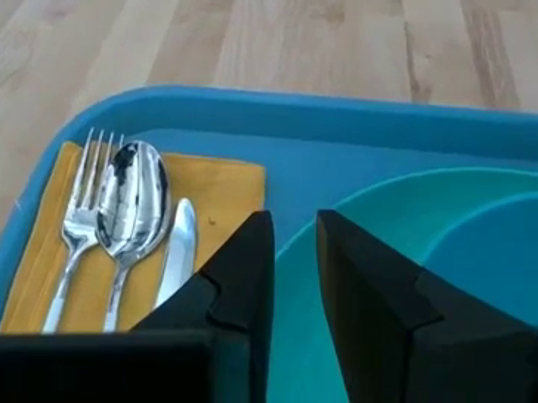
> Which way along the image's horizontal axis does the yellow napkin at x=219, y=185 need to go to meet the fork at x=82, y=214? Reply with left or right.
left
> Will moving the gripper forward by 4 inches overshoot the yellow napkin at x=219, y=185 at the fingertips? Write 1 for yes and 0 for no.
0
